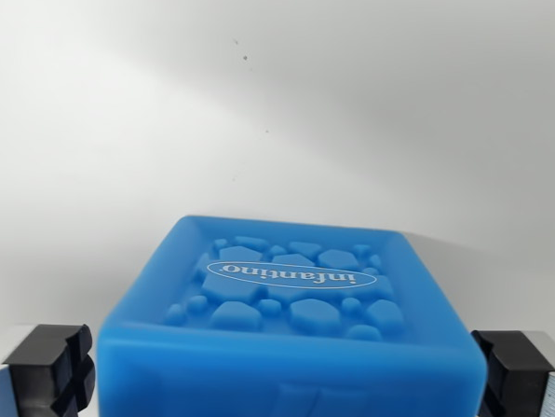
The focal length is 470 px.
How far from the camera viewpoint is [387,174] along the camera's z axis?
11.0 cm

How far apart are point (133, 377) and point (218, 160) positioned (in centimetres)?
5.6

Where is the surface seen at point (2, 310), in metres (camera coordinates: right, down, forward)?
(-0.070, 0.026, 0.122)

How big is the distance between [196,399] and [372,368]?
0.025m

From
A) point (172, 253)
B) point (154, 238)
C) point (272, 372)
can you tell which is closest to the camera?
point (272, 372)

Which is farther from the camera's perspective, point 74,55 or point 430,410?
point 74,55

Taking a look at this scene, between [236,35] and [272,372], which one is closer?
[272,372]

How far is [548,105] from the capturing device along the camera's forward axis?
104 millimetres

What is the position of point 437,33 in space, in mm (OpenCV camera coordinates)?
(34, -37, 101)

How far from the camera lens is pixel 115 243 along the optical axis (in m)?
0.117

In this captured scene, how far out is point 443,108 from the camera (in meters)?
0.105

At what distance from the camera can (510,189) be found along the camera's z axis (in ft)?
0.359

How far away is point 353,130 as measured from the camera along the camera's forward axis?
0.351 ft

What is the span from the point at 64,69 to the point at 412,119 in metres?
0.078

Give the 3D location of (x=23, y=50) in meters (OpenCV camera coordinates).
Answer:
(-0.055, -0.034, 0.105)

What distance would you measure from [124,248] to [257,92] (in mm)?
50

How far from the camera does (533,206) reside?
0.110m

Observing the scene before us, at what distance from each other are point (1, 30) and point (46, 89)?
15 millimetres

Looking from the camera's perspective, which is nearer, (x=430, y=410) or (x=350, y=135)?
(x=430, y=410)

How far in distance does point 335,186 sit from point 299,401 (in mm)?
55

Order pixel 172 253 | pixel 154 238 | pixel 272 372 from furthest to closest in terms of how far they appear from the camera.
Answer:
pixel 154 238, pixel 172 253, pixel 272 372

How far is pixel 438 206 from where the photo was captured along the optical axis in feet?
0.365

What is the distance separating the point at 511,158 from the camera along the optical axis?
108mm
